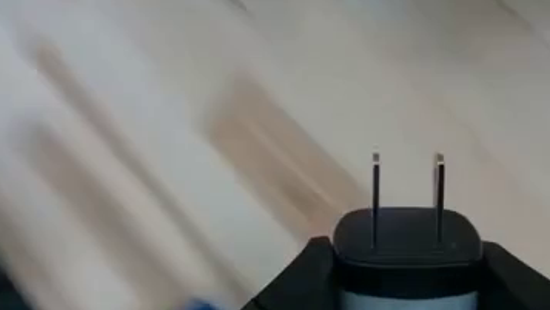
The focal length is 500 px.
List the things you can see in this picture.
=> black plug with metal prongs, black gripper, blurry wood-like surface
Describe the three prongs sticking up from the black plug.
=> The black plug has two prongs, not three, and they are thin, straight and metallic.
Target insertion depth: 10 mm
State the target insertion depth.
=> The target insertion depth is 10 mm.
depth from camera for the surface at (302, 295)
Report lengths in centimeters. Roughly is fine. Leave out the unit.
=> 8
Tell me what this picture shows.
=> A black plug with two metal prongs is held between dark gripper fingers in front of a blurry, pale surface with brown streaks.
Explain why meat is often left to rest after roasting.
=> Resting lets the juices settle back into the meat so that fewer run out when it is cut.
